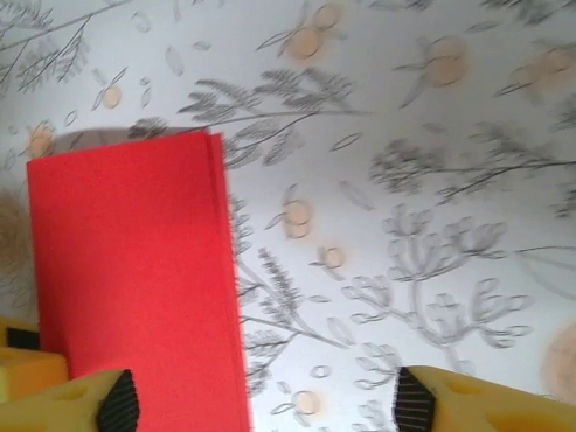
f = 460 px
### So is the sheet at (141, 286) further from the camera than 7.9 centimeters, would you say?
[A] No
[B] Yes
B

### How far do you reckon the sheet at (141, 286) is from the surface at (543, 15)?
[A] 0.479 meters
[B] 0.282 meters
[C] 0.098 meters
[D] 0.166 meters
D

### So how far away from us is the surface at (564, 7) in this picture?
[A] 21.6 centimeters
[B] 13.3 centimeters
B

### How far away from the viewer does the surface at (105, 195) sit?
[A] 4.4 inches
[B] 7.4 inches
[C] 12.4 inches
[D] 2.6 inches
B

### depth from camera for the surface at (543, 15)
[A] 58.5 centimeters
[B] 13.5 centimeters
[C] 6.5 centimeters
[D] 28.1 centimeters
B

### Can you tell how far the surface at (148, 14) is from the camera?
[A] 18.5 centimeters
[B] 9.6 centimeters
A

